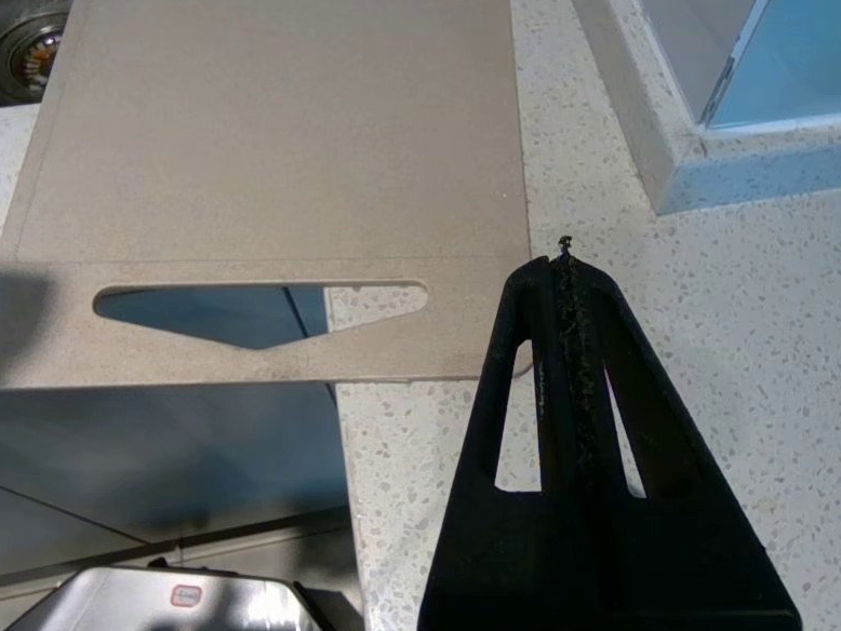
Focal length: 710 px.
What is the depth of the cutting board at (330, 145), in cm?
35.7
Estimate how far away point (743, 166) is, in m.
0.329
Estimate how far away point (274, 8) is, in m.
0.400
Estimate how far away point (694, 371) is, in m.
0.315
